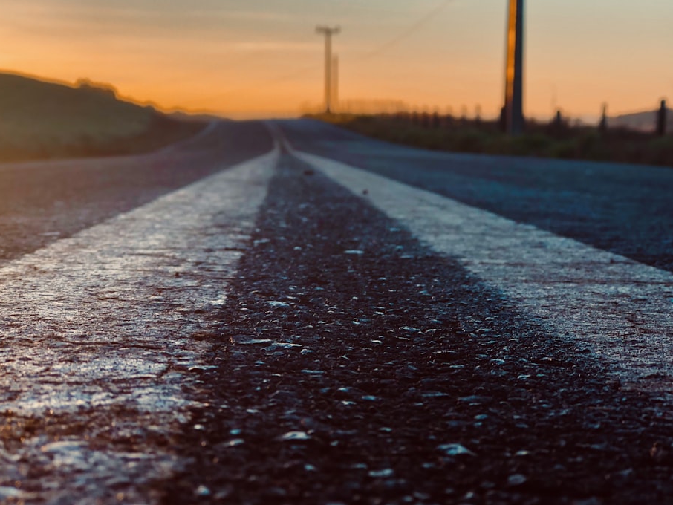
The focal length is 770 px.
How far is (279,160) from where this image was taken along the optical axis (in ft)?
47.9

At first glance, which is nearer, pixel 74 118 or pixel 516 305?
pixel 516 305

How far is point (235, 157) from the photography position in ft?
52.8

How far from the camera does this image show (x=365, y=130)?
47418 mm

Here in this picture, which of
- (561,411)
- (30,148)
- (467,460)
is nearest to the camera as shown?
(467,460)

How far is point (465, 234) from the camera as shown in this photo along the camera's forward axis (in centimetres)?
429

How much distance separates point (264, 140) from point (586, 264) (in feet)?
96.2

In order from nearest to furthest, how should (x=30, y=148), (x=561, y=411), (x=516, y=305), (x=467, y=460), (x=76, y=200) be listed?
(x=467, y=460), (x=561, y=411), (x=516, y=305), (x=76, y=200), (x=30, y=148)

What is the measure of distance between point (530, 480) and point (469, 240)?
2.93m

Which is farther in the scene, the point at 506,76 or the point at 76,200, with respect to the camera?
the point at 506,76

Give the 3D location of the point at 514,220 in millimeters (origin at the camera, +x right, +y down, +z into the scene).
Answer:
(1151, -204, 5008)

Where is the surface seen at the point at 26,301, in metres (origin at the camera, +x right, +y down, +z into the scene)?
(-0.95, 0.15, 2.34)

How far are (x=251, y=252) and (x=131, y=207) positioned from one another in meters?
2.39

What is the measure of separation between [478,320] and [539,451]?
99 cm

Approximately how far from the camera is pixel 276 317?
222 cm

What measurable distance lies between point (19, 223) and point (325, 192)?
10.1 feet

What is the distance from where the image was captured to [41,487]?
106 centimetres

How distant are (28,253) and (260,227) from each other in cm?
140

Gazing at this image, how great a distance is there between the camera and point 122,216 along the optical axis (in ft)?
16.2

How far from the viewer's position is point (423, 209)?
567 cm

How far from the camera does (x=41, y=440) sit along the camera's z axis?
4.02 ft

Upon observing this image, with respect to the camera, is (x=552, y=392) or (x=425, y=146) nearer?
(x=552, y=392)

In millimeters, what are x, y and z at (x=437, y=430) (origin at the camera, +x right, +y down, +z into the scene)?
(176, 309, 1339)
